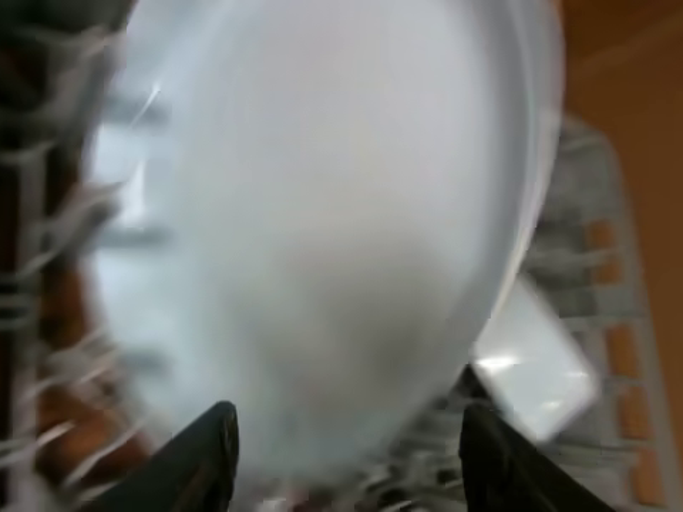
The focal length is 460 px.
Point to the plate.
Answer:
(327, 201)

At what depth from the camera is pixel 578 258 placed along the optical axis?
41.5 centimetres

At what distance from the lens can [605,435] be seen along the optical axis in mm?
384

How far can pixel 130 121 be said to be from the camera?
20.5 centimetres

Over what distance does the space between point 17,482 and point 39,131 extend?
14.9 centimetres

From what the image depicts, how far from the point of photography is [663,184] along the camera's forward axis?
46.3 cm

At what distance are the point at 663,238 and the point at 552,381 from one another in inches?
12.14

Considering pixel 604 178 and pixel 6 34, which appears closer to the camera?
pixel 6 34

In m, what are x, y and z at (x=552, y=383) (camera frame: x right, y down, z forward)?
(0.119, 0.072, 0.256)

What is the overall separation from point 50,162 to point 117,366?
9.8 centimetres

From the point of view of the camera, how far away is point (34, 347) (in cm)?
19.5

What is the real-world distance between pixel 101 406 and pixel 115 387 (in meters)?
0.011

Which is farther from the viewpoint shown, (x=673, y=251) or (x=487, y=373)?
(x=673, y=251)

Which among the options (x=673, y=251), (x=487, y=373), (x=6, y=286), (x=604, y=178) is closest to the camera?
(x=6, y=286)

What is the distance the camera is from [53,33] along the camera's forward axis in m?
0.213

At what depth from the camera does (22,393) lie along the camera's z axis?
191 mm

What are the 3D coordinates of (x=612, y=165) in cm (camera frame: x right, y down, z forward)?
(23.9, -8.0, 40.1)

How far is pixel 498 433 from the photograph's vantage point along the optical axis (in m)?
0.077
